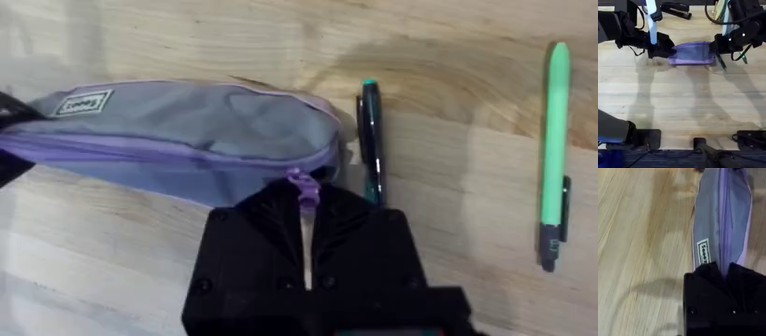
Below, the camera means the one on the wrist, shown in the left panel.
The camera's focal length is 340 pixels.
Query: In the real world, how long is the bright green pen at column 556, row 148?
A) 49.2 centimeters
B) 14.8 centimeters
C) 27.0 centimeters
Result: B
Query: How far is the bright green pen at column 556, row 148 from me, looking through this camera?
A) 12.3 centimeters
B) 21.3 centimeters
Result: B
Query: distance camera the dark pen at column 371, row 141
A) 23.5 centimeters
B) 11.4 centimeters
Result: A
